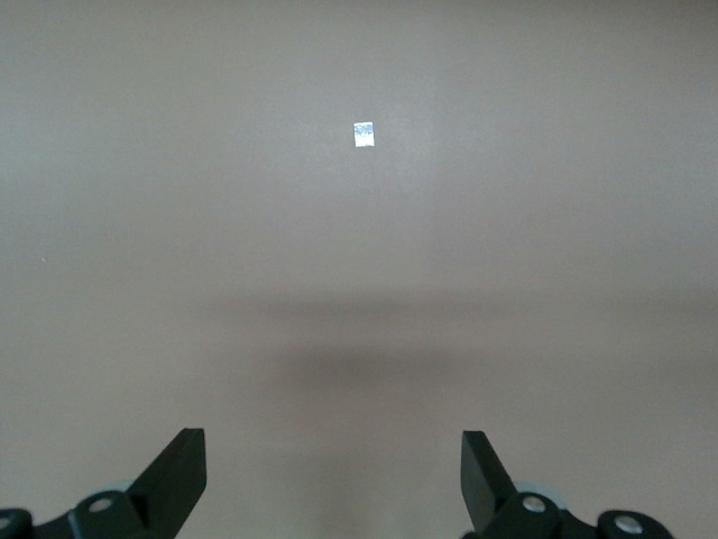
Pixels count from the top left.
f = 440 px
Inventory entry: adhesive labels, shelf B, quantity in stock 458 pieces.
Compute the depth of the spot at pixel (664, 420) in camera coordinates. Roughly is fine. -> That's 24 inches.
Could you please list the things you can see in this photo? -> Two gripper fingers, a small pale square, a plain surface
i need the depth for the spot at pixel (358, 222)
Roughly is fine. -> 23 inches.
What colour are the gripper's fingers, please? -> Black
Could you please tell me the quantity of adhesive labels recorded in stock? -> 458 pieces
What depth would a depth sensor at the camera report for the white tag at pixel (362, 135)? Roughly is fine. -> 22 inches from the camera.
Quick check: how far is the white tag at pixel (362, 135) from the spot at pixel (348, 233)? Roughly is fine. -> The distance is about 5 inches.
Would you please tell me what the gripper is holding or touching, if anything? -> Nothing
